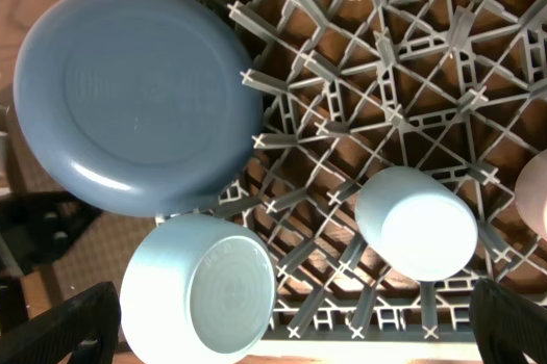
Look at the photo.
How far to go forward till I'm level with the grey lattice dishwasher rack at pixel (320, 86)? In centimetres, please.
26.9
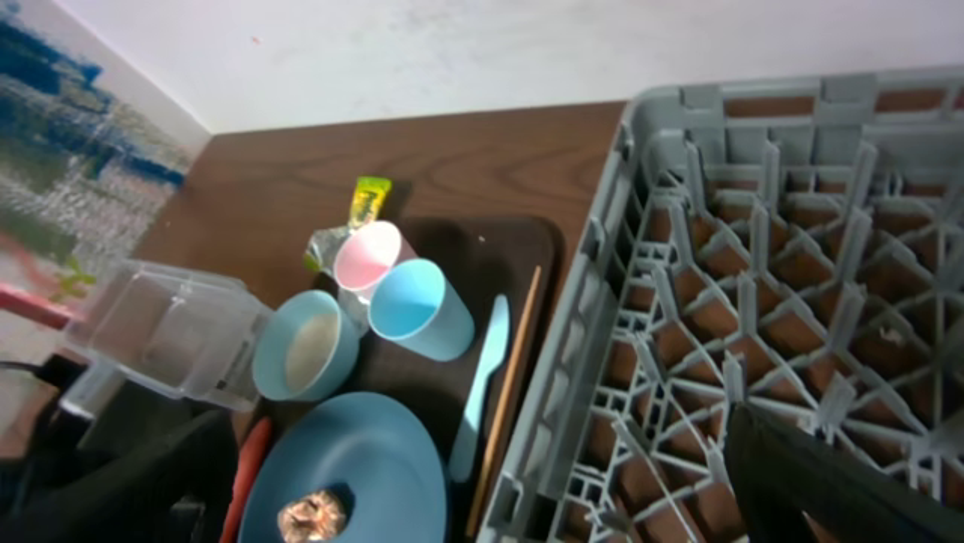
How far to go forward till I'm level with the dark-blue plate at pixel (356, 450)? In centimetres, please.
27.3
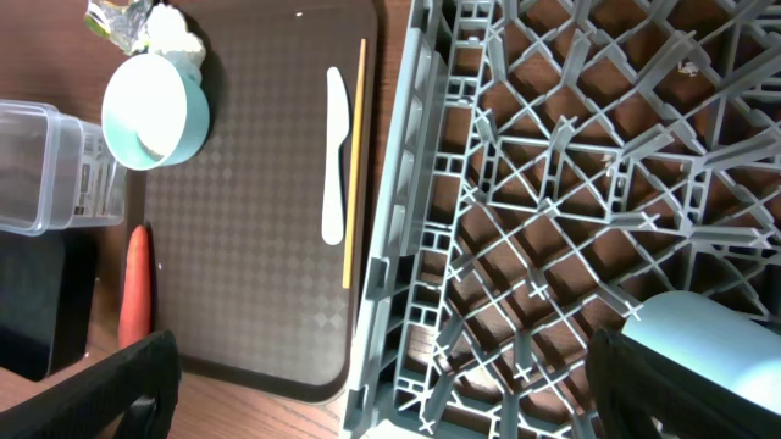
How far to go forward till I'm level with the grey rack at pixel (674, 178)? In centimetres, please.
20.9
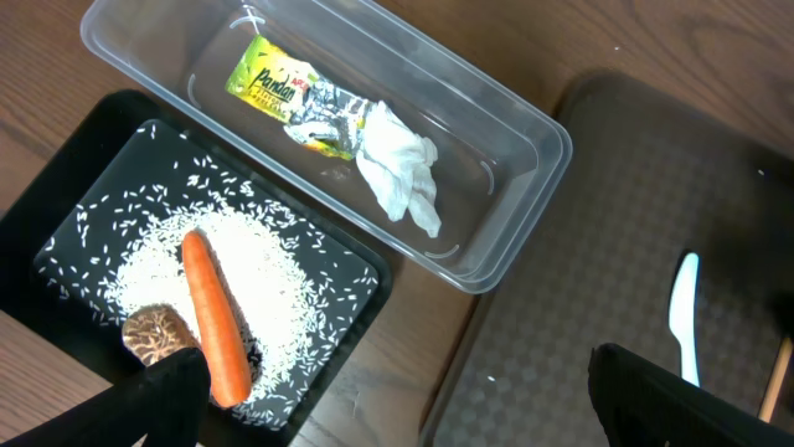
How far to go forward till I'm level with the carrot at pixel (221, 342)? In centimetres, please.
16.8
